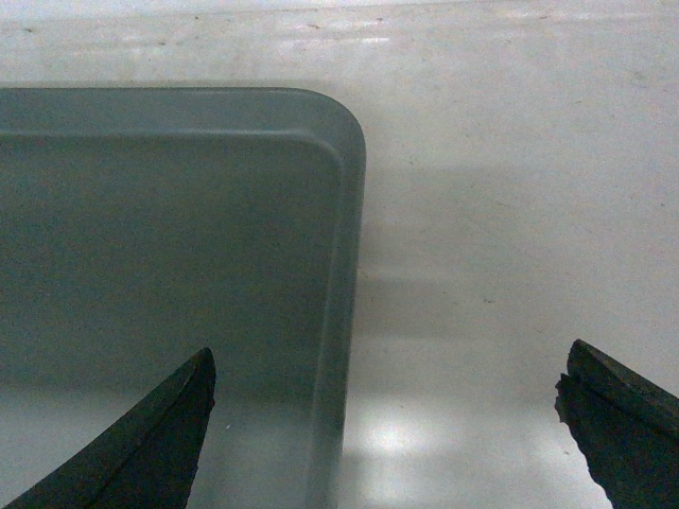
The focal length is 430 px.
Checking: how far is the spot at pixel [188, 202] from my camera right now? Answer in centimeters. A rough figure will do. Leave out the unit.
16

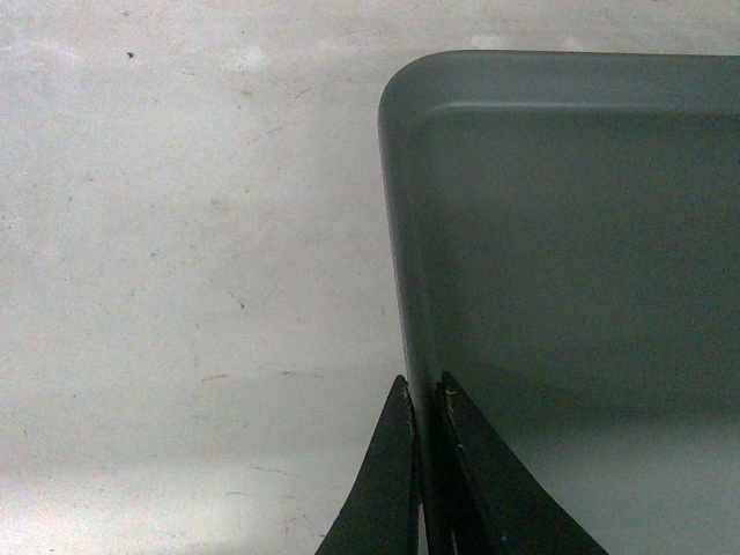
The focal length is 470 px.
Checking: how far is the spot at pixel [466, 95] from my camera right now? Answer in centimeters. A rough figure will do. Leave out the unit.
15

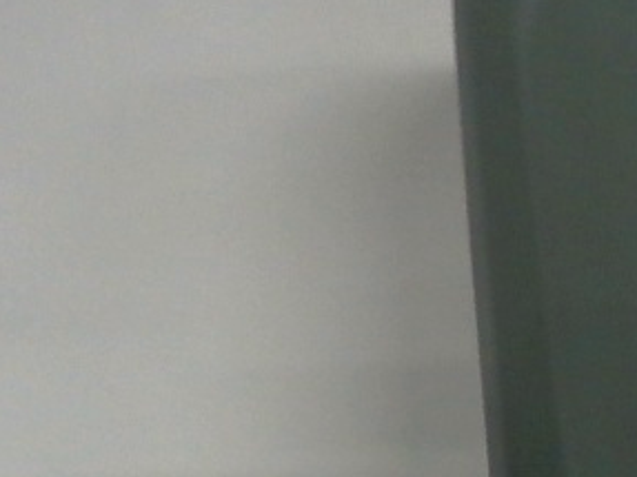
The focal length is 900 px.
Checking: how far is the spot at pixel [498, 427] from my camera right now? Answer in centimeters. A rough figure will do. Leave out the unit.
10

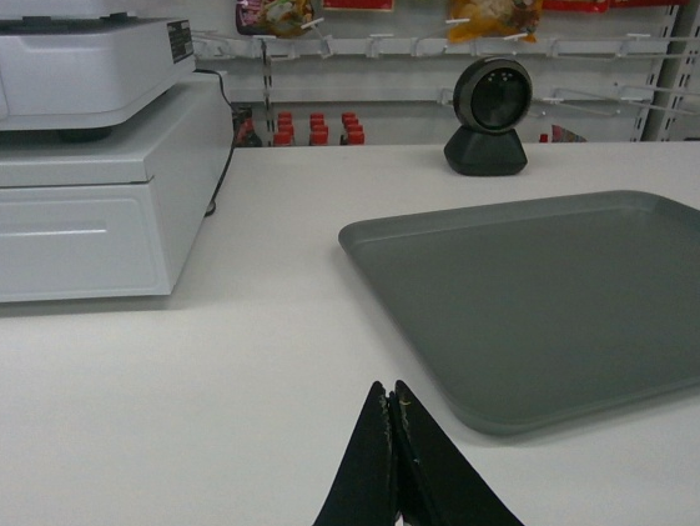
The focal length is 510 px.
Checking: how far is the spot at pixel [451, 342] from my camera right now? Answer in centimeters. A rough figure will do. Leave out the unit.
33

